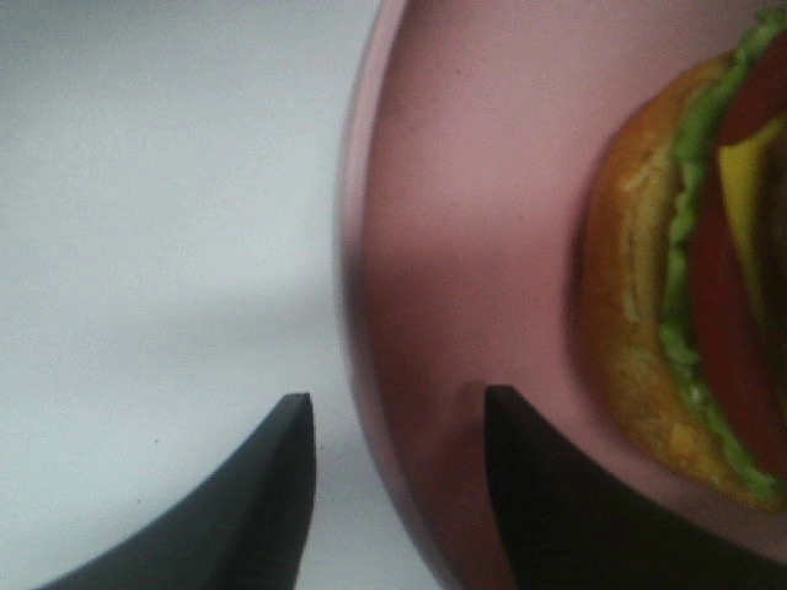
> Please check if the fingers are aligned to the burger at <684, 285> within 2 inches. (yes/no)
no
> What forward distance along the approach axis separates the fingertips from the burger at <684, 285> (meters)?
about 0.011 meters
